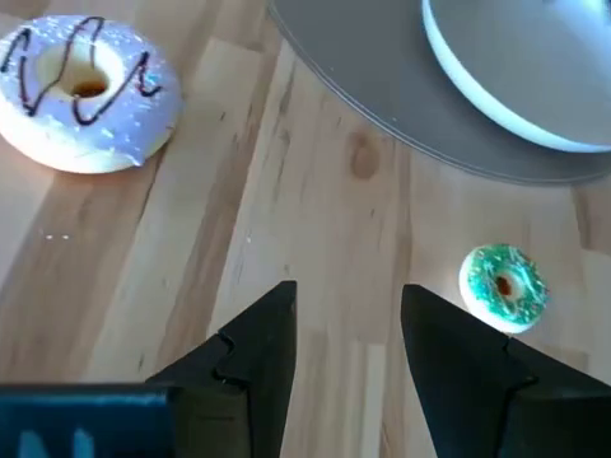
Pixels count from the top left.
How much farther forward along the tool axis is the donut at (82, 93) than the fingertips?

11.8 centimeters

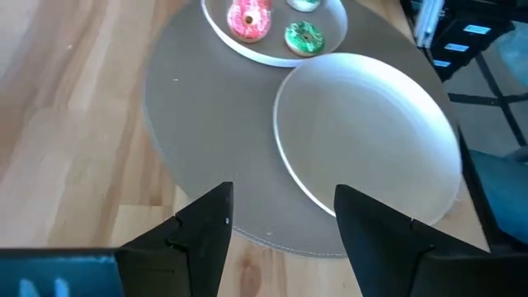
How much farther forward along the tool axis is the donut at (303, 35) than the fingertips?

27.2 centimeters

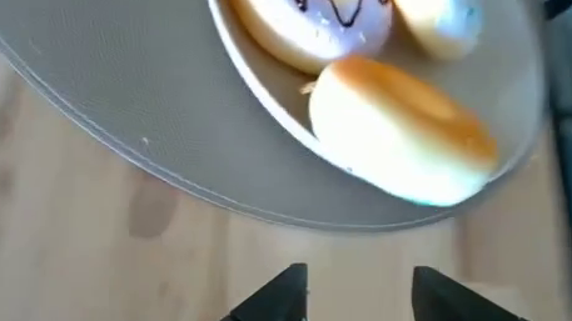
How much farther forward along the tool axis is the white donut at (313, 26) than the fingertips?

10.4 centimeters

